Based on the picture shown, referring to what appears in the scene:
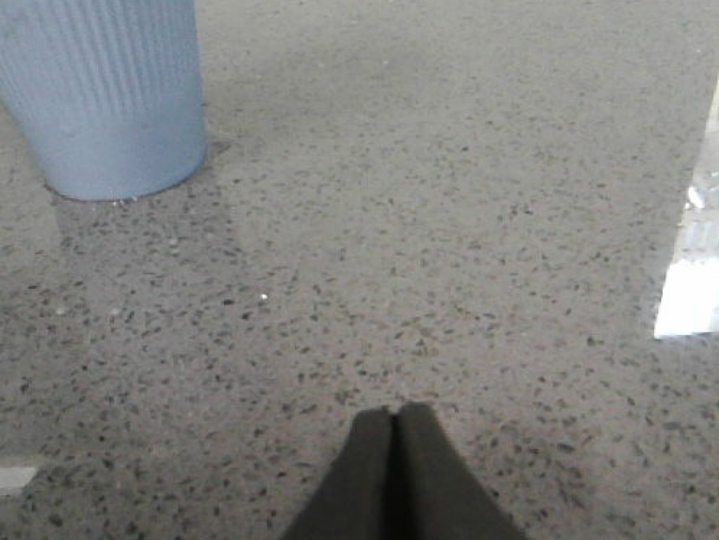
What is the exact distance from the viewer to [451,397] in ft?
0.553

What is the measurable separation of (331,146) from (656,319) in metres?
0.141

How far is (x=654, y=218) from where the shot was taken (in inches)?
8.78

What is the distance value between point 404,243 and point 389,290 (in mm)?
24

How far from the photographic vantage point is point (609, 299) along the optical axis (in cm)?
19.3

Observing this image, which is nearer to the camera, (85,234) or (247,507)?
(247,507)

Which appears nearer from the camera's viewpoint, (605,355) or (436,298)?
(605,355)

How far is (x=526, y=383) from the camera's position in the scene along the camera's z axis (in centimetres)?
17.1

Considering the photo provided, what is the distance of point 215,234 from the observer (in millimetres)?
230

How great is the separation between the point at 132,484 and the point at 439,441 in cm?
8.8

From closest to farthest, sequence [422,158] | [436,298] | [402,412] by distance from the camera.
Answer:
1. [402,412]
2. [436,298]
3. [422,158]

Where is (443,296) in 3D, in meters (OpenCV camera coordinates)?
(0.024, 0.008, 0.199)

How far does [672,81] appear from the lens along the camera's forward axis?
306 mm

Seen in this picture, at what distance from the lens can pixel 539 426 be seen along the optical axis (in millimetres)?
160

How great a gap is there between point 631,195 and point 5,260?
0.202 m

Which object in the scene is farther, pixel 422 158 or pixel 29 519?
pixel 422 158

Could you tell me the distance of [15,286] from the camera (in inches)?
8.41

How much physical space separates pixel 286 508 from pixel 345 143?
16.3cm

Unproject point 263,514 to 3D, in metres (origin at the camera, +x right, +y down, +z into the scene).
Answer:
(-0.020, 0.050, 0.147)

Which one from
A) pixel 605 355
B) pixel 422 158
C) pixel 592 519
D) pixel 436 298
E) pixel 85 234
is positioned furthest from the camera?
pixel 422 158

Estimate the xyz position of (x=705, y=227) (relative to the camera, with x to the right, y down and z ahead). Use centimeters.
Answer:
(10.9, -1.3, 21.8)

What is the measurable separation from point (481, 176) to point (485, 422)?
11.3 centimetres

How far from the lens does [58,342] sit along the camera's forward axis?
0.193 metres
